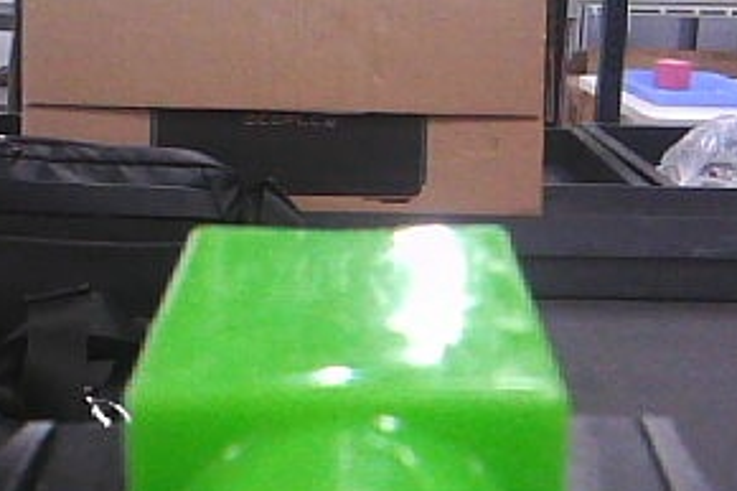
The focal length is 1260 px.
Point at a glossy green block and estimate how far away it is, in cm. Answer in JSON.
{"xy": [349, 403], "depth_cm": 8.5}
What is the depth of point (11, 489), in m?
0.098
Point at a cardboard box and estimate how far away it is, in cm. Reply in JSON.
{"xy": [334, 72], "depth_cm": 107.8}
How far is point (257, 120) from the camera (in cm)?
108.2
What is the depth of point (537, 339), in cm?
9.3
